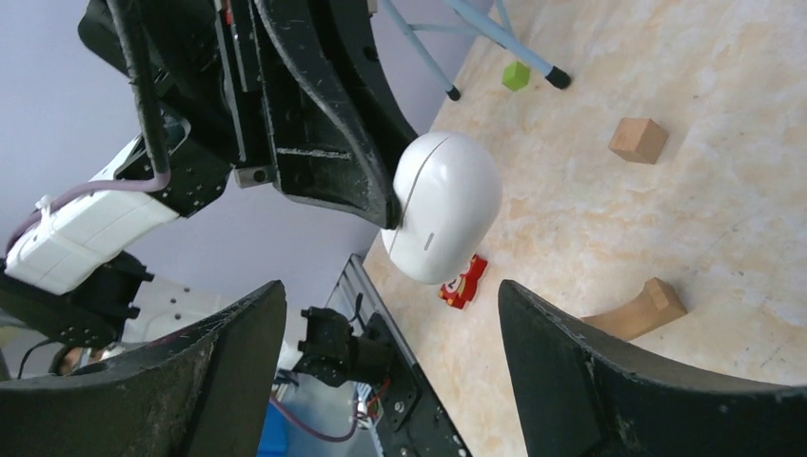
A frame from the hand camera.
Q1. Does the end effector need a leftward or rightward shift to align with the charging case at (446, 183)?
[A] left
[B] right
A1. B

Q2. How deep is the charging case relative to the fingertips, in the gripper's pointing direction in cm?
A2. 1.4 centimetres

